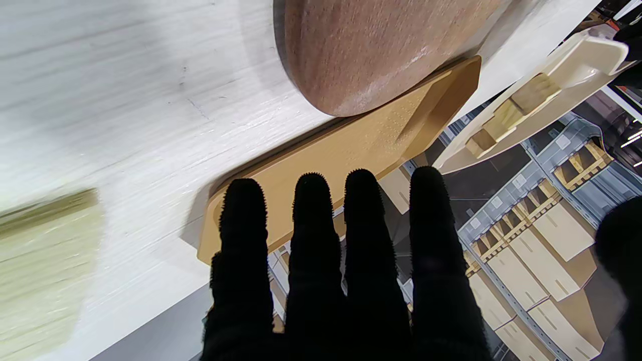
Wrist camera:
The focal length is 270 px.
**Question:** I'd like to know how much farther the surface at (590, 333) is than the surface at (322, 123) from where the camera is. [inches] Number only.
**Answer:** 9.7

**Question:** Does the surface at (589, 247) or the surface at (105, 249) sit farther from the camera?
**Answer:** surface at (589, 247)

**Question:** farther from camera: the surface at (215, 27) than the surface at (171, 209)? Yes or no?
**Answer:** No

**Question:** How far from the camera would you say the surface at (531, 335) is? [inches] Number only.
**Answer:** 20.0

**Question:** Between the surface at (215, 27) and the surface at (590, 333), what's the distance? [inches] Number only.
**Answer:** 28.1

